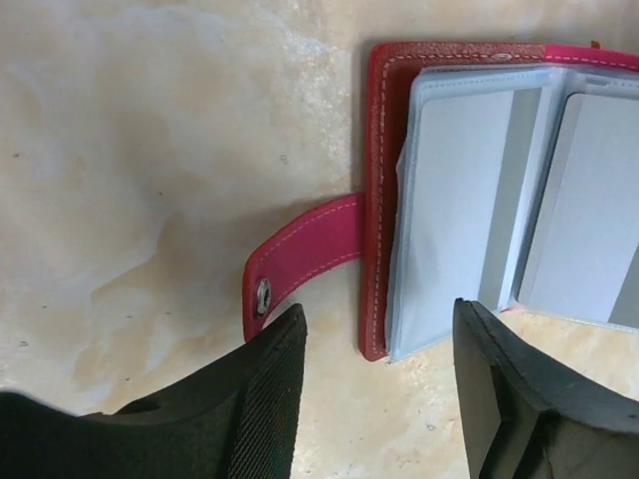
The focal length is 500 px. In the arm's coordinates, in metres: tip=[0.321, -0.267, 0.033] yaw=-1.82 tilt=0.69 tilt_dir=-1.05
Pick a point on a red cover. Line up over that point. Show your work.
Red cover: pixel (400, 57)
Going straight down, the gripper lands at: (366, 295)
Offset right in the picture ≈ 0.010 m
Offset up in the picture ≈ 0.072 m
Picture right, in the arm's axes = (cos(yaw), sin(yaw)) = (cos(-1.82), sin(-1.82)) = (-0.247, -0.969)
Picture up, in the arm's axes = (-sin(yaw), cos(yaw)) = (0.969, -0.247)
Move = offset right × picture right + offset up × picture up = 0.010 × (-0.247, -0.969) + 0.072 × (0.969, -0.247) = (0.067, -0.027) m
Goal = tip + move = (0.321, -0.267) + (0.067, -0.027) = (0.388, -0.294) m
Distance to move = √(0.067² + (-0.027)²) = 0.072 m
Lined up already (within 0.02 m)? 0.072 ≥ 0.02, so no
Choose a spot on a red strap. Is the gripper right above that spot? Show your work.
Red strap: pixel (316, 244)
Going straight down, the gripper lands at: (366, 295)
Offset right in the picture ≈ -0.016 m
Offset up in the picture ≈ 0.021 m
Picture right, in the arm's axes = (cos(yaw), sin(yaw)) = (cos(-1.82), sin(-1.82)) = (-0.247, -0.969)
Picture up, in the arm's axes = (-sin(yaw), cos(yaw)) = (0.969, -0.247)
Move = offset right × picture right + offset up × picture up = -0.016 × (-0.247, -0.969) + 0.021 × (0.969, -0.247) = (0.024, 0.010) m
Goal = tip + move = (0.321, -0.267) + (0.024, 0.010) = (0.345, -0.257) m
Distance to move = √(0.024² + 0.010²) = 0.026 m
Lined up (within 0.02 m)? 0.026 ≥ 0.02, so no
